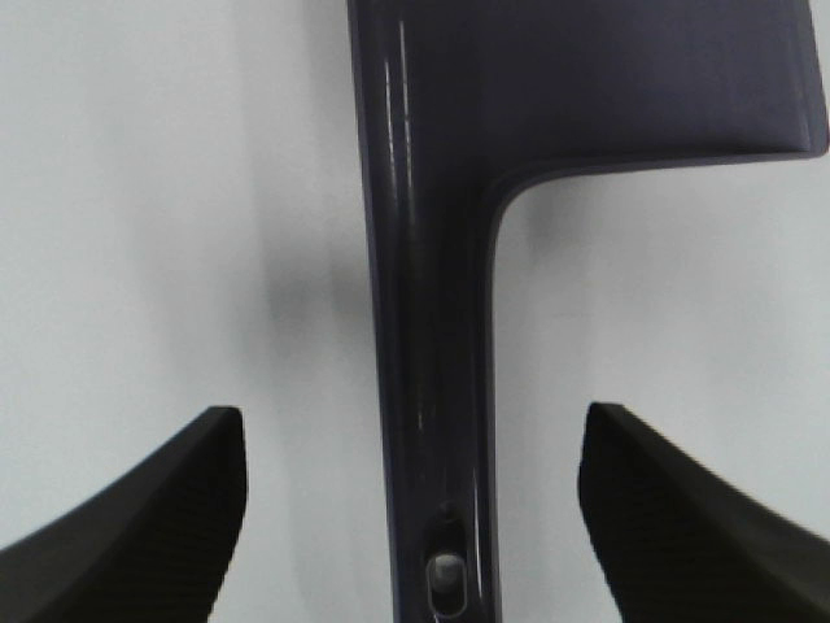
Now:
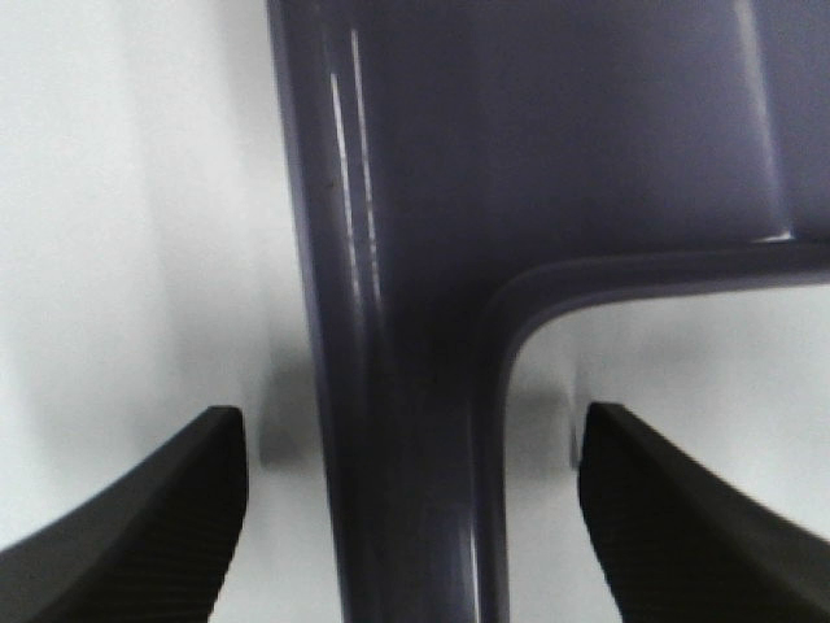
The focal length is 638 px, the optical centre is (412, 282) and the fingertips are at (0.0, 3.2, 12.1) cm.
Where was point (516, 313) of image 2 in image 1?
[503, 188]
